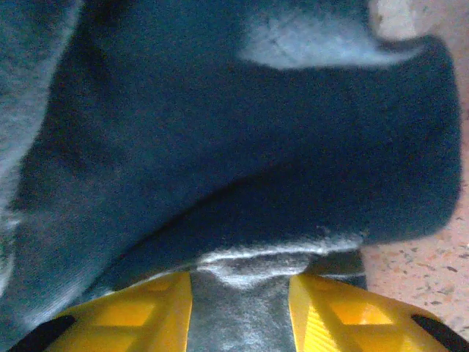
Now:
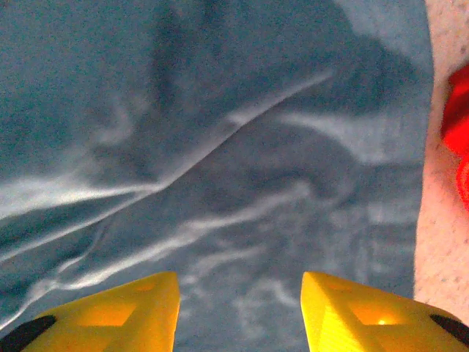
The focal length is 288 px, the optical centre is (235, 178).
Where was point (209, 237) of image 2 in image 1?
hidden
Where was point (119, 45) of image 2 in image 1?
out of view
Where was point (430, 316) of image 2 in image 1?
on the gripper
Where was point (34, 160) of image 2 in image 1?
out of view
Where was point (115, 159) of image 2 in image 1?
out of view
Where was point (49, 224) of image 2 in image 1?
out of view
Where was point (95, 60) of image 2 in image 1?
out of view
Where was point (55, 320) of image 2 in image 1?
on the gripper
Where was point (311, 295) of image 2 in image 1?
on the gripper
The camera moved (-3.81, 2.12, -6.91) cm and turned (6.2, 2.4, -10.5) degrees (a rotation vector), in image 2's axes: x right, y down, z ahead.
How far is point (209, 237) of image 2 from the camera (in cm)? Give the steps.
Match in image 1: hidden, so can't triangulate
Depth: about 17.6 cm
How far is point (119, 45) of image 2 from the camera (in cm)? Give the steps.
Match in image 1: out of view, so can't triangulate
Depth: about 14.7 cm
